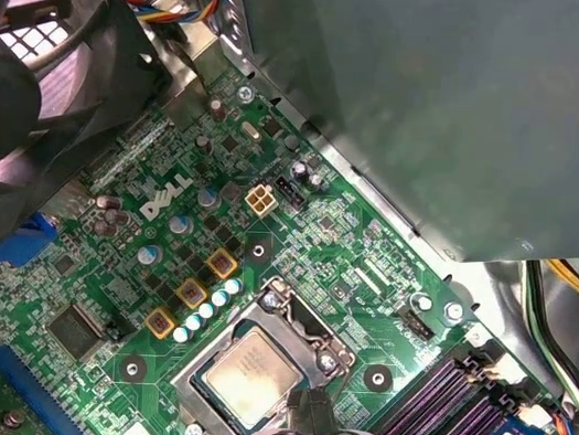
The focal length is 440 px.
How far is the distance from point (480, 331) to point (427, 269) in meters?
0.035

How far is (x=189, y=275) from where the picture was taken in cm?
19.1

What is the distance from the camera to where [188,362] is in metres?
0.184

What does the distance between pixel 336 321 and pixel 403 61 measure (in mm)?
117

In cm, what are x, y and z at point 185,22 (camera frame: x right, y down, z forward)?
(-3.7, -7.0, 15.8)

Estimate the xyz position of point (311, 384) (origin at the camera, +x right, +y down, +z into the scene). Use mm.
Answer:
(9, 70, 181)

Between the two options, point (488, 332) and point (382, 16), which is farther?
point (488, 332)

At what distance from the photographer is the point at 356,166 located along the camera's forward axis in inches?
7.99

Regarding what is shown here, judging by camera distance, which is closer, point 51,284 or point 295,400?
point 295,400

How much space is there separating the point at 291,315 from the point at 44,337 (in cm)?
11.1

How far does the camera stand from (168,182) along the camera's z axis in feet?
0.648

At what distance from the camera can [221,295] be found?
18.4 cm

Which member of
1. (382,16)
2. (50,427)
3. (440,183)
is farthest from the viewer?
(50,427)

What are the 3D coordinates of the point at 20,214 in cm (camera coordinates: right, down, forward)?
(-8.9, -0.1, 14.2)

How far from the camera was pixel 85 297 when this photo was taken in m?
0.191

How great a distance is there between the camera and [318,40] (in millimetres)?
136

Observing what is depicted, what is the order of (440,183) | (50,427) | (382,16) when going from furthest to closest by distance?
(50,427) > (440,183) > (382,16)

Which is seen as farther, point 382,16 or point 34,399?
point 34,399

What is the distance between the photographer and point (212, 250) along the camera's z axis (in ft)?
0.633

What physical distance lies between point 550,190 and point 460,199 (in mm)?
43

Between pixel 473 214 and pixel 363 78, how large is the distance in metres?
0.055

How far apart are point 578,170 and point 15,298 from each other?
213 mm

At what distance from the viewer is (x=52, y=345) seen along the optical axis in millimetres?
188
